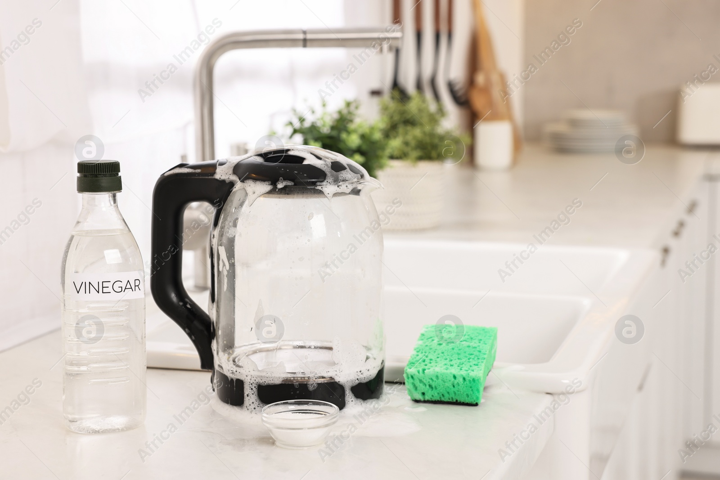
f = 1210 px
The width across the clear plastic bottle seen at (101, 311) works out to 66 millimetres.
Measured along its longest side, the small glass bowl seen at (299, 422) is about 58 millimetres.
Edge to edge, the electric kettle seen at (278, 275) spans 198 millimetres.
The true length of the stacked white plate seen at (589, 131), not its pixel size, is 256 millimetres.
Measured from the camera, the small glass bowl seen at (299, 422) is 954 millimetres away.
The overall length of the clear plastic bottle seen at (101, 311) works out to 222 millimetres.
Measured end to end, the black kettle lid seen at (298, 167) is approximately 118 millimetres.
The green sponge seen at (451, 364) is at a depth of 1054 millimetres.
